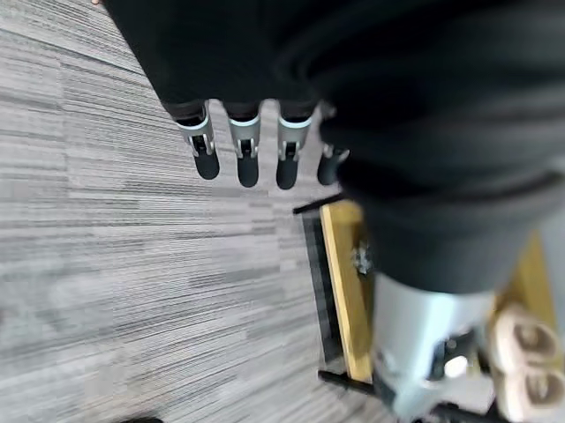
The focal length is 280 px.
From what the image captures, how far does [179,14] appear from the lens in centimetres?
6.1

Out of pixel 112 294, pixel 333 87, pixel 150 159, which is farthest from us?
pixel 150 159

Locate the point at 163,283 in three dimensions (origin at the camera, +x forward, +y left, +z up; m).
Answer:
(0.627, 0.283, -0.125)

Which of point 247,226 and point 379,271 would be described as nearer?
point 379,271

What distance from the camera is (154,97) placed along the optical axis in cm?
68.5

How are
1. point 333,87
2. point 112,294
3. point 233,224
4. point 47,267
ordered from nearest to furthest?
1. point 333,87
2. point 47,267
3. point 112,294
4. point 233,224

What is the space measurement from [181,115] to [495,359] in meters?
0.757

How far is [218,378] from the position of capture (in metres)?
0.676

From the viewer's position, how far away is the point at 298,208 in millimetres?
942

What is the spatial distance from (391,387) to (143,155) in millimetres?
705

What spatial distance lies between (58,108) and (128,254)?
1.044ft

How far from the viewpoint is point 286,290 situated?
87.0cm

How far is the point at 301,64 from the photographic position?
64 millimetres

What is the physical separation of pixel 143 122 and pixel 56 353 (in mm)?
506

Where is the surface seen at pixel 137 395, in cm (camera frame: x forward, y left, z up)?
(55.6, 30.5, -33.7)

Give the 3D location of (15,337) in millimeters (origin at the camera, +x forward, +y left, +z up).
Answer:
(451, 453, -182)

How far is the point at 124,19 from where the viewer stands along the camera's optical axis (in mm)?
62

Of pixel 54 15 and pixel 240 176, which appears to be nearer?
pixel 240 176

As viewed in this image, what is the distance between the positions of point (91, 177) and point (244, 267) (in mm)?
413

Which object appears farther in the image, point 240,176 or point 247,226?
point 247,226

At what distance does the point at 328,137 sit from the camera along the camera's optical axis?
0.068 meters

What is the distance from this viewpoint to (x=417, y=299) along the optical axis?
0.199ft

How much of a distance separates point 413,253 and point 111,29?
87.0cm
